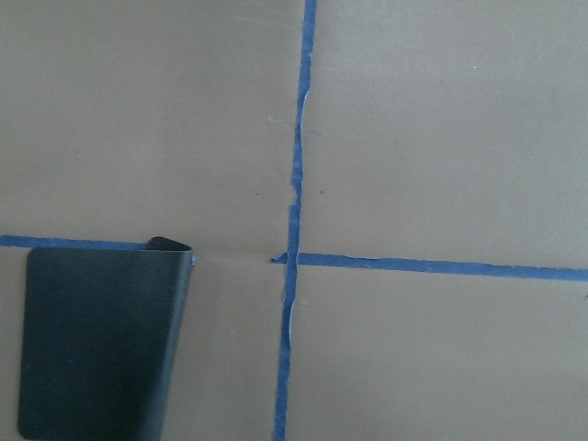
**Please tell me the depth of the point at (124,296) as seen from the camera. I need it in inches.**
Approximately 14.0 inches.

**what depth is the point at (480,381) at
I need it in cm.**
Approximately 34.9 centimeters.

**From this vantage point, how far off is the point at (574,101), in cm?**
Approximately 35.4 centimeters.

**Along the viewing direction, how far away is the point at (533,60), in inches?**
Approximately 14.0 inches.

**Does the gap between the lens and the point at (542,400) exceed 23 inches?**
No.

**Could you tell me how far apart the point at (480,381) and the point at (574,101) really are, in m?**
Approximately 0.246 meters.

